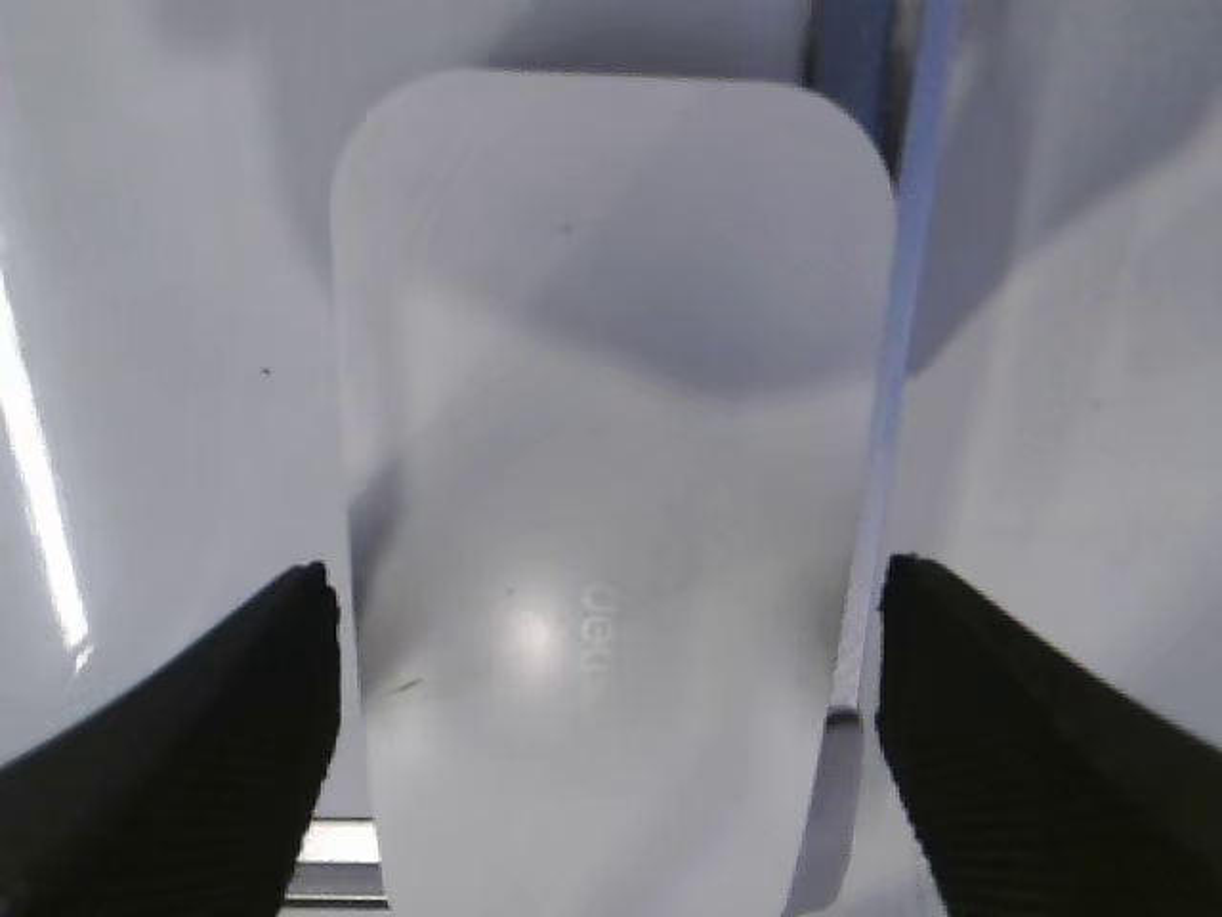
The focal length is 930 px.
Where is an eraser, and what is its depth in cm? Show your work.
Location: (611, 478)
Edge pixels: (352, 493), (860, 493)
Apparent span = 860 - 352 = 508 px
Physical span: about 6.0 cm
Distance from the camera = focal length * physical span / apparent span = 930 * 6.0 / 508 = 11.0 cm
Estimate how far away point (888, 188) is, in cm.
10.0
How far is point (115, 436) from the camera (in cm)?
14.3
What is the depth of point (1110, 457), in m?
0.156
